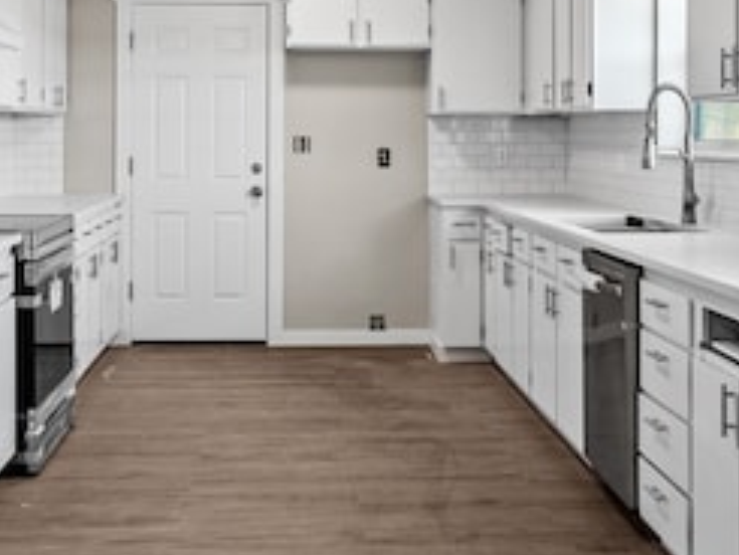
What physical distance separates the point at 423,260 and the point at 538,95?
1.35 m

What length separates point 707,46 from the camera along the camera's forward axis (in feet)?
12.3

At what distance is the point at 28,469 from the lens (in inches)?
168

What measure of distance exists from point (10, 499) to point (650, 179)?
3128 millimetres

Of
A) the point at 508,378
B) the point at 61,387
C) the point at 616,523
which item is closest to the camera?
the point at 616,523

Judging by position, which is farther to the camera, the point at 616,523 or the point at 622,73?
the point at 622,73

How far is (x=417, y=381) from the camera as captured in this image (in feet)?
19.7

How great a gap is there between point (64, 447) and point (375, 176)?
115 inches

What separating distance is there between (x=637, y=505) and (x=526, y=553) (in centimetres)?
42

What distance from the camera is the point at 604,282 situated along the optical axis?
3.88 meters

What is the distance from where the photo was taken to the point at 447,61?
21.5 feet

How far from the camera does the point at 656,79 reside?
537 centimetres

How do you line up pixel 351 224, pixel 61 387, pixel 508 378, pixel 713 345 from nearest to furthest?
pixel 713 345, pixel 61 387, pixel 508 378, pixel 351 224

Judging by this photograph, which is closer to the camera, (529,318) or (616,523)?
(616,523)

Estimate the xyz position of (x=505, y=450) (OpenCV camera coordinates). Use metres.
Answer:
(0.55, 0.70, 4.71)

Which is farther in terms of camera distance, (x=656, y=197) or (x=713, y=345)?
(x=656, y=197)

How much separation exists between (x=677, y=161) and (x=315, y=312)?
2.75 m

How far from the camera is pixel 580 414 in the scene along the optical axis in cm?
435

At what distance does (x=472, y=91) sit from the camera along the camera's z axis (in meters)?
6.59

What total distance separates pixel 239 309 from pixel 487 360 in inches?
60.8

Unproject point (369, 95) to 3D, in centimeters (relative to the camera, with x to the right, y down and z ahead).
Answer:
(0, -114, 688)

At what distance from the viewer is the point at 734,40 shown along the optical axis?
3.54 metres

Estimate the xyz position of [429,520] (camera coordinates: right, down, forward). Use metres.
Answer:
(0.20, 0.81, 3.88)
